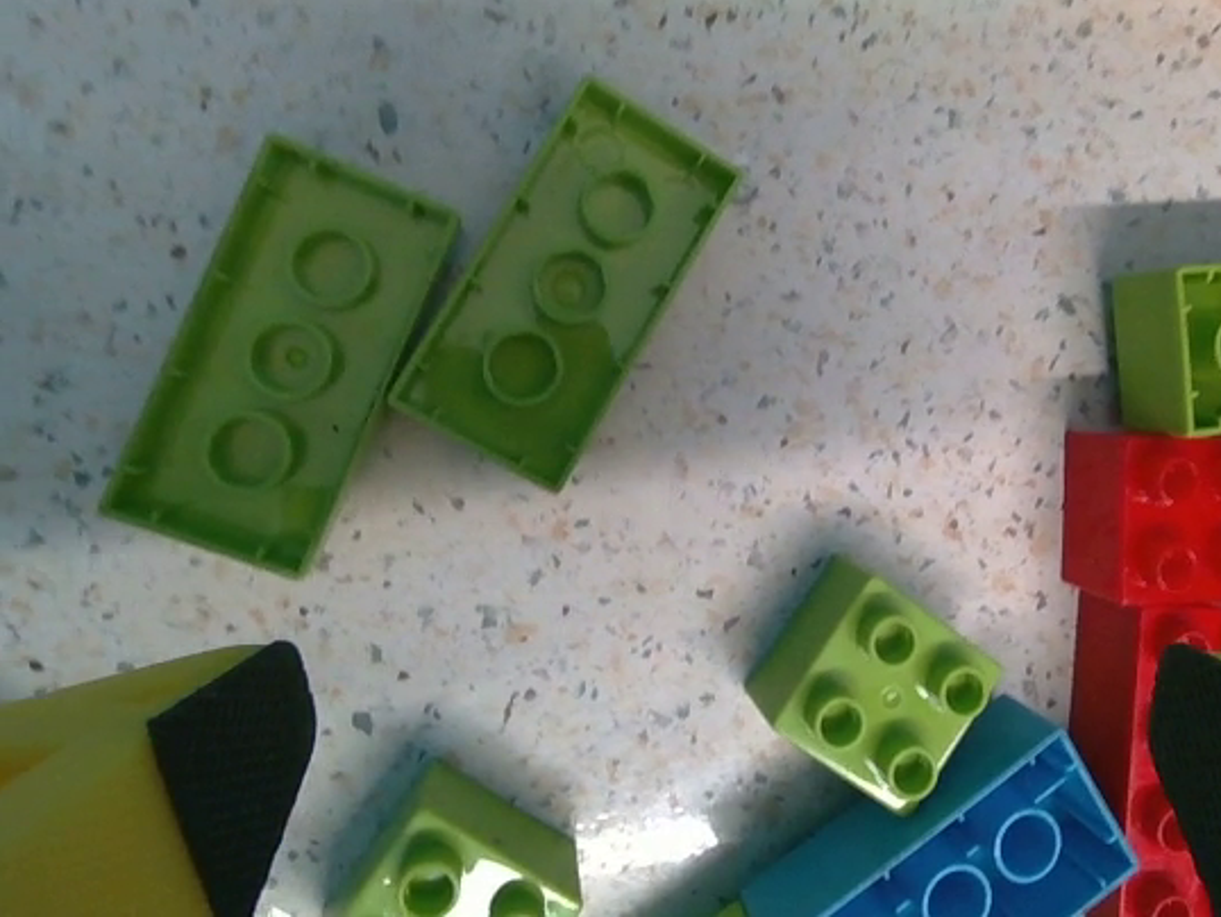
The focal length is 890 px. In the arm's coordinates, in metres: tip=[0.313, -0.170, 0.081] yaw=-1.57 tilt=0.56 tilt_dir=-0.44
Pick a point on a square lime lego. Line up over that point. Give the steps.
Square lime lego: pixel (874, 679)
Spot straight below the gripper: (635, 567)
Error right in the image ≈ 0.039 m
Error up in the image ≈ -0.017 m
Image right, in the arm's axes = (cos(yaw), sin(yaw)) = (cos(-1.57), sin(-1.57)) = (0.001, -1.000)
Image up, in the arm's axes = (-sin(yaw), cos(yaw)) = (1.000, 0.001)
Move = error right × image right + error up × image up = 0.039 × (0.001, -1.000) + (-0.017) × (1.000, 0.001) = (-0.017, -0.039) m
Target = tip + move = (0.313, -0.170) + (-0.017, -0.039) = (0.296, -0.209) m
Length of the move = √((-0.017)² + (-0.039)²) = 0.043 m
Already lined up (within 0.02 m)? 0.043 ≥ 0.02, so no
